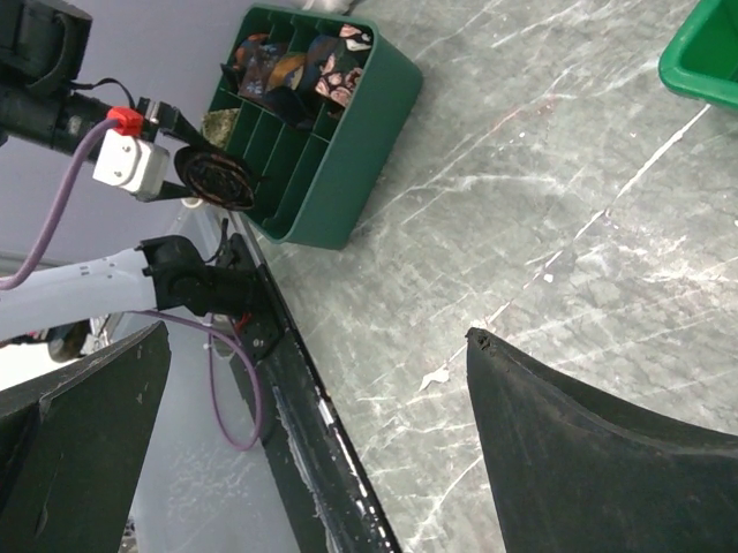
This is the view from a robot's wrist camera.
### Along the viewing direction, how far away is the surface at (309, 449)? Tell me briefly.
The camera is 547 millimetres from the surface at (309, 449).

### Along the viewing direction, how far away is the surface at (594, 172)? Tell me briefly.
The camera is 390 millimetres from the surface at (594, 172).

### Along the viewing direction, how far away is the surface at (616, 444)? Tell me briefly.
The camera is 71 millimetres from the surface at (616, 444).

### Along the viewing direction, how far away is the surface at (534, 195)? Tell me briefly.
The camera is 421 millimetres from the surface at (534, 195).

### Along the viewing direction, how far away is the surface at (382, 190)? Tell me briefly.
The camera is 543 millimetres from the surface at (382, 190).

